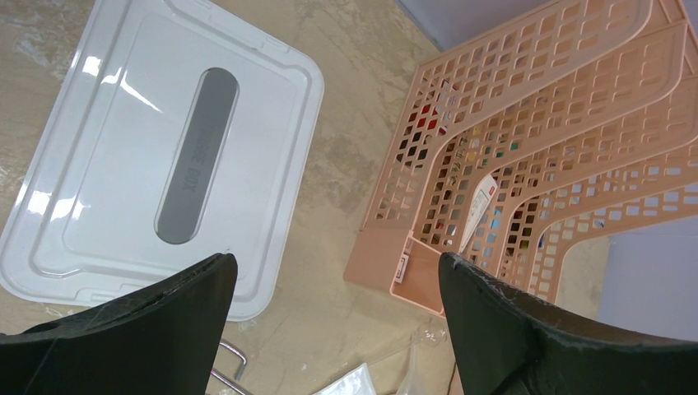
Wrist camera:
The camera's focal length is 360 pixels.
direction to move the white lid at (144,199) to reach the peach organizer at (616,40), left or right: right
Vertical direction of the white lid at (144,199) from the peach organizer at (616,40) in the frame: down
